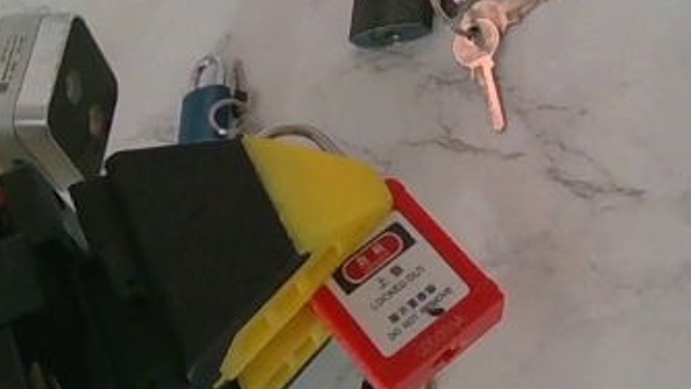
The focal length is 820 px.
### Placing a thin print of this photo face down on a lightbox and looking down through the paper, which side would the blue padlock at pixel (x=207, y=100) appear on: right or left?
right

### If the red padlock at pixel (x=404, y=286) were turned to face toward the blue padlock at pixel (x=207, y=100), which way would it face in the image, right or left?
left

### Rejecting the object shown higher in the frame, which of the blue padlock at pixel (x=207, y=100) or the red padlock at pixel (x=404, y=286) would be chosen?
the red padlock

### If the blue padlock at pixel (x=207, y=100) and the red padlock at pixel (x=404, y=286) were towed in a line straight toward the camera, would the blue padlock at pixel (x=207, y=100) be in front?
no

